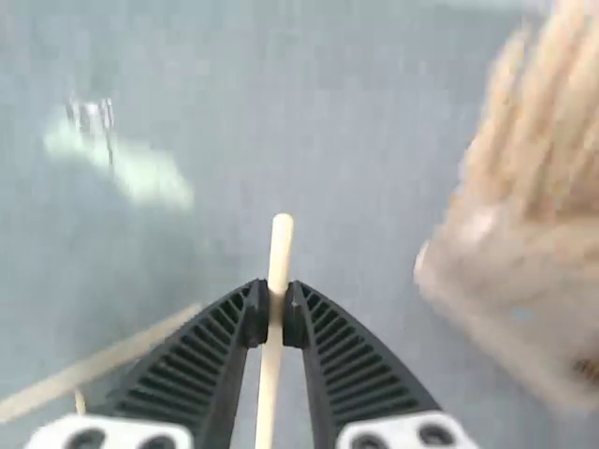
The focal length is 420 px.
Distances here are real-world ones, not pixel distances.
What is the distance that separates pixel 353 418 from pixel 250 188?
26.8cm

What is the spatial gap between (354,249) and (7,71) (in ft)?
1.194

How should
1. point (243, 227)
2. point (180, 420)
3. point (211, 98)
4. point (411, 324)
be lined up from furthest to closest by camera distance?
1. point (211, 98)
2. point (243, 227)
3. point (411, 324)
4. point (180, 420)

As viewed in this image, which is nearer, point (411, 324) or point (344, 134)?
point (411, 324)

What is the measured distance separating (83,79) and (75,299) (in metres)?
0.198

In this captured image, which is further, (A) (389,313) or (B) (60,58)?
(B) (60,58)

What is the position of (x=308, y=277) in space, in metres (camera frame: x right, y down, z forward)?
(0.000, 0.039, 0.311)

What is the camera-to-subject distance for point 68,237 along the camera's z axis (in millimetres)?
341

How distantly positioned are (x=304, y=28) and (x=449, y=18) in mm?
121

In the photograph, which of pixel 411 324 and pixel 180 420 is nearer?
pixel 180 420

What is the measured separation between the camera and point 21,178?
1.185ft

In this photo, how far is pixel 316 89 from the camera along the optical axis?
0.350 meters

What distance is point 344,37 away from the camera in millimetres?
359

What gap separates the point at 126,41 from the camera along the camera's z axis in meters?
0.385

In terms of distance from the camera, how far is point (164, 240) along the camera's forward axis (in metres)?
0.331

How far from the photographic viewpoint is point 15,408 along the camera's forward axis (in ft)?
1.001

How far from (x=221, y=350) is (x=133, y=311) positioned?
24.6 centimetres

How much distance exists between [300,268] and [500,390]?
0.509 feet

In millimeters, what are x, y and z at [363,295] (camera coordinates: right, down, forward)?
(39, 50, 303)

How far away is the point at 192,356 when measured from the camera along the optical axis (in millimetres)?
96

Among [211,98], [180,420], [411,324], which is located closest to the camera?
[180,420]

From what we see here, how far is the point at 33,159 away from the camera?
14.36 inches

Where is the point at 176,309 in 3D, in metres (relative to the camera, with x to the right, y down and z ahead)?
(-0.098, 0.063, 0.315)
